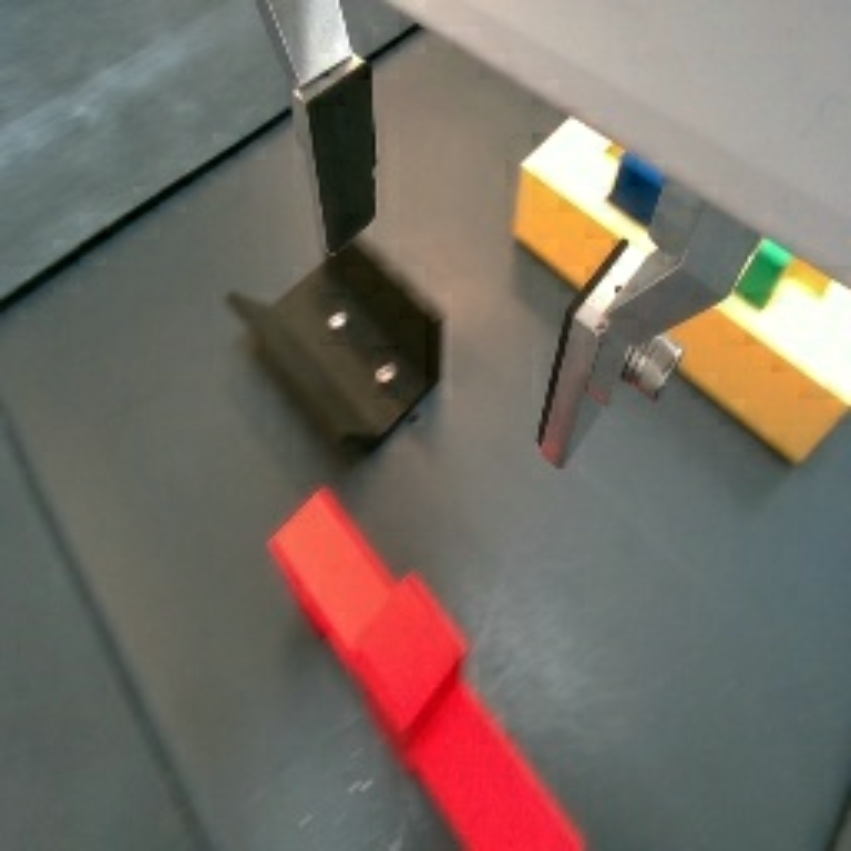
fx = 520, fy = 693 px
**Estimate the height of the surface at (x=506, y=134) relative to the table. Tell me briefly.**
It's 0.000 meters up.

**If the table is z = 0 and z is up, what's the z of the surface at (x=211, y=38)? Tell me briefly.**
Its height is 0.052 meters.

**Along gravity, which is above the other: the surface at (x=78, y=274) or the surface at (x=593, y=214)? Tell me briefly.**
It's the surface at (x=593, y=214).

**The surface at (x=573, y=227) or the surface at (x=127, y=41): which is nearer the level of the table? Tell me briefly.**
It's the surface at (x=573, y=227).

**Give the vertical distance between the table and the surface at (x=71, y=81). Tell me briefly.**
It's 0.063 meters up.

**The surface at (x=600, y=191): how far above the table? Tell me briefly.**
Its height is 0.054 meters.

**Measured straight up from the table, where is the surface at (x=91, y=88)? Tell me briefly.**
Its height is 0.057 meters.

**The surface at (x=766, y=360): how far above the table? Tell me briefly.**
Its height is 0.045 meters.

